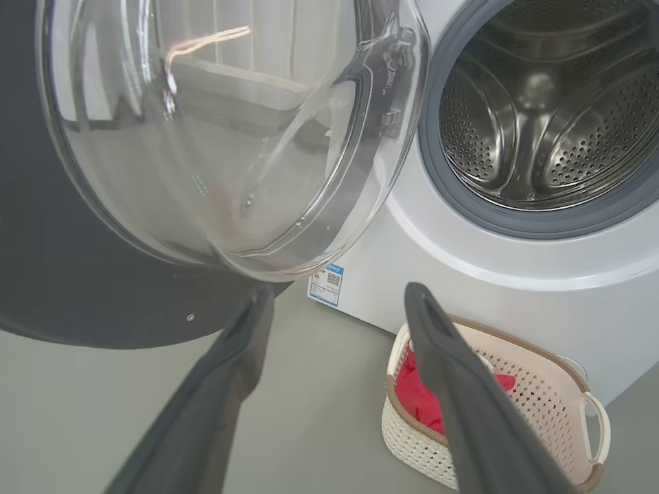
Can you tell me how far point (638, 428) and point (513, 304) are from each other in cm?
42.8

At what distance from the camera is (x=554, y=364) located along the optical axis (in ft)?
1.80

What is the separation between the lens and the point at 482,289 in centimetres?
60.2

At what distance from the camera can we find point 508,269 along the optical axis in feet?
1.89

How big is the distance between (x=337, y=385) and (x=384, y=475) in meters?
0.18

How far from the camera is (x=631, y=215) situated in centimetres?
44.9

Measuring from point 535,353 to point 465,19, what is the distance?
557mm

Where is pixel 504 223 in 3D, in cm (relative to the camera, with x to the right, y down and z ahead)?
(29.9, -4.0, 55.0)

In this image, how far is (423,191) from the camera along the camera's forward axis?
603 millimetres

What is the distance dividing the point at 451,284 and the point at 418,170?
0.23 meters

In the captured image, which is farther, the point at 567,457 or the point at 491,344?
the point at 491,344

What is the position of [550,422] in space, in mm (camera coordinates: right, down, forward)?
(371, 293, 516)

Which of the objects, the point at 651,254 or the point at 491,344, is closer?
the point at 651,254

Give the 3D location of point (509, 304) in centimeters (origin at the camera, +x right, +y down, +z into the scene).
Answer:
(33.0, 10.4, 58.4)

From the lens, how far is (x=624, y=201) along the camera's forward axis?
44.1 centimetres

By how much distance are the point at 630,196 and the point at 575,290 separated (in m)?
0.16

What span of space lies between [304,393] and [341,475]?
154mm

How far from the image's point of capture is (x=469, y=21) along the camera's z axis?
0.45 m

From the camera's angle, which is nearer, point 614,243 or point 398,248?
point 614,243

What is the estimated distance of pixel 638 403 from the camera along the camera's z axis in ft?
2.24

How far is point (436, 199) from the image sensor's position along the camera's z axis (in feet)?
1.96
